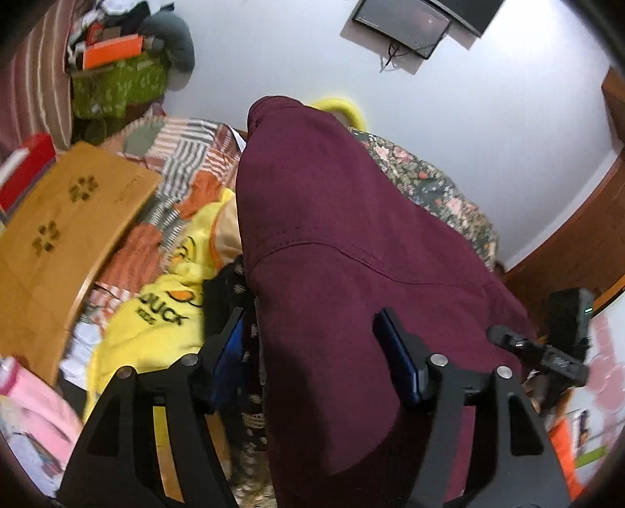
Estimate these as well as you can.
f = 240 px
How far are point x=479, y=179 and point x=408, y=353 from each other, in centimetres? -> Somewhere around 161.4 cm.
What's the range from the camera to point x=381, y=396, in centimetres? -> Roughly 7.8 cm.
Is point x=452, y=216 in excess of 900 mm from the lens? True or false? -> false
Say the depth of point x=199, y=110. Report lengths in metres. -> 1.024 m, roughly.
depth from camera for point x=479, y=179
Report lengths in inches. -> That's 47.7 in.
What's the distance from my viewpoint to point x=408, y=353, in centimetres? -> About 7.8 cm.
